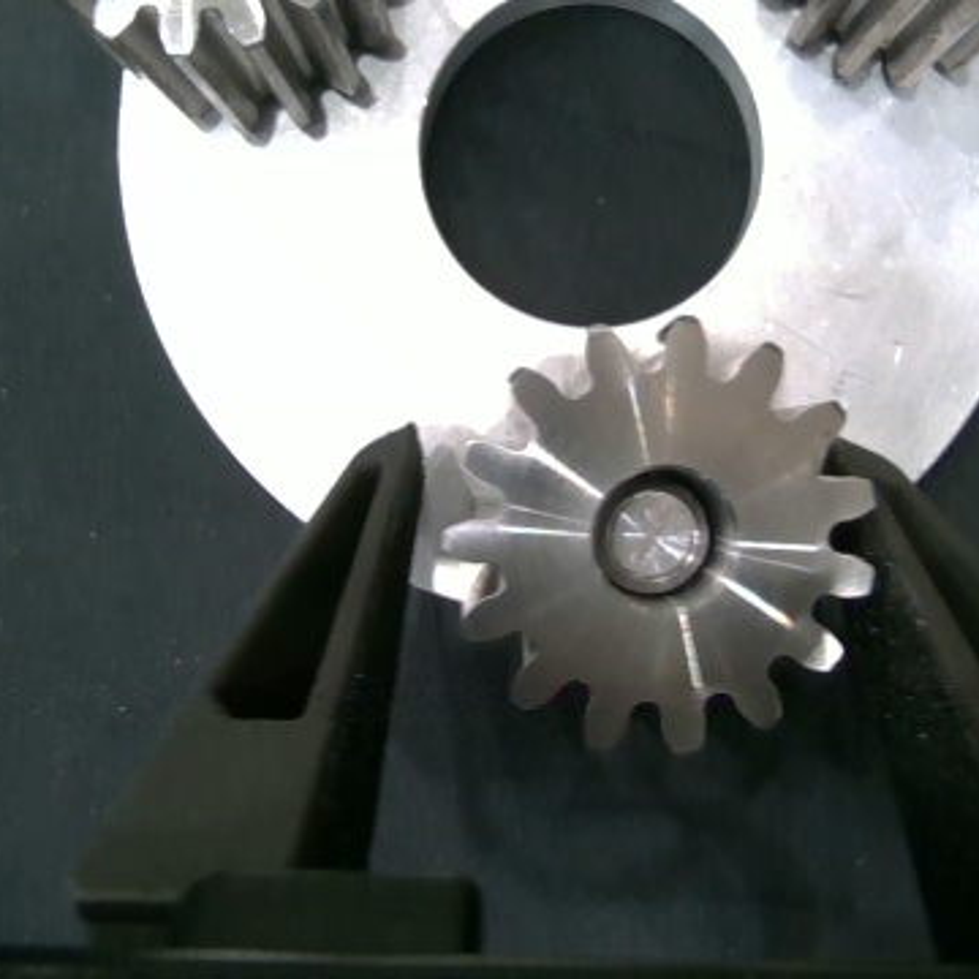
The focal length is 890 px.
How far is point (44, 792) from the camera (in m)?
0.14
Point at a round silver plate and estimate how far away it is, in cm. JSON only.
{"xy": [338, 338], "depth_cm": 13.0}
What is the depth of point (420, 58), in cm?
12.9
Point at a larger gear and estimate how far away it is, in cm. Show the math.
Position in the image: (664, 507)
Endpoints: (471, 596), (837, 479)
Size in pixels = sqrt((837 - 471)^2 + (596 - 479)^2) = 384 px
Real size ≈ 4.4 cm
Distance = focal length * real size / size in pixels = 890 * 4.4 / 384 = 10.2 cm
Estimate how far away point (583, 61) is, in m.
0.14
